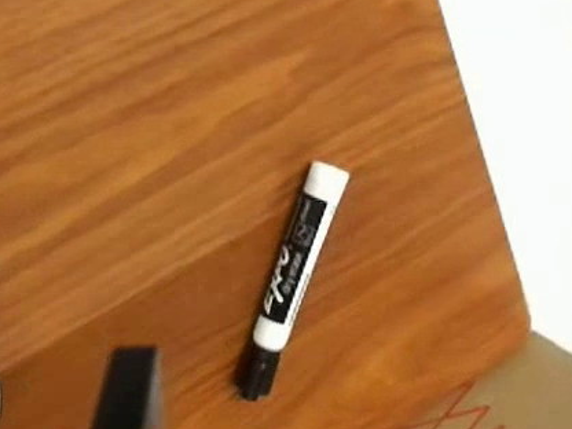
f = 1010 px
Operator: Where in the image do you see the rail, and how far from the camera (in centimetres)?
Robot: not in view
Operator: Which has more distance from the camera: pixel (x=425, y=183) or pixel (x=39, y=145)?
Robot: pixel (x=425, y=183)
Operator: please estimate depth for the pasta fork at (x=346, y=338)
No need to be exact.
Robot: not in view
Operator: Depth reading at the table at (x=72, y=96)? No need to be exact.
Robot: about 43 centimetres
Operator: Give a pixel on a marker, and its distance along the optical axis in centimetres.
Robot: (x=292, y=279), 48 centimetres
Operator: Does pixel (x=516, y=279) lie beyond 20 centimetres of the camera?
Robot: yes
